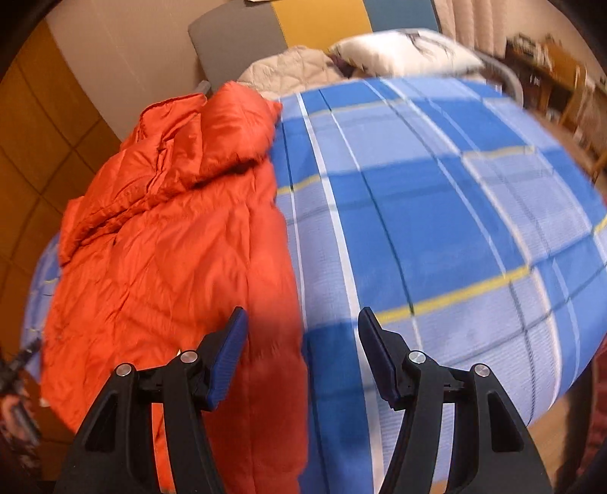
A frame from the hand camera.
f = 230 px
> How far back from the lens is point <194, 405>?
In camera coordinates, point <194, 405> has a depth of 5.6cm.
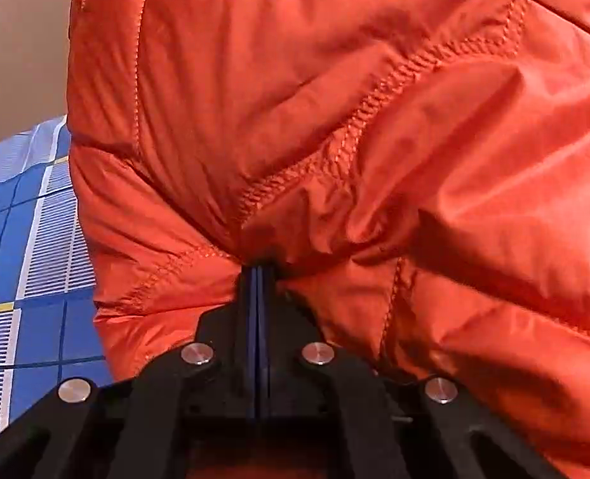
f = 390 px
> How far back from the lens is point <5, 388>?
In camera coordinates, point <5, 388> has a depth of 18.2cm.
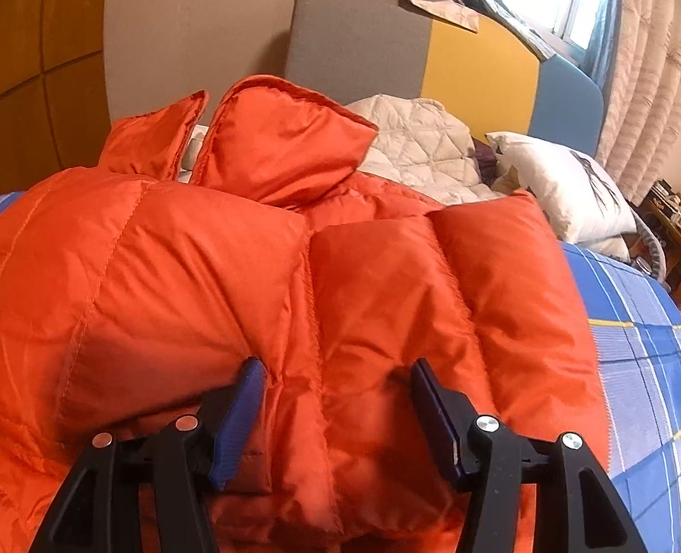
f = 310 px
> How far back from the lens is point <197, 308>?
In camera coordinates, point <197, 308> has a depth of 9.9cm.
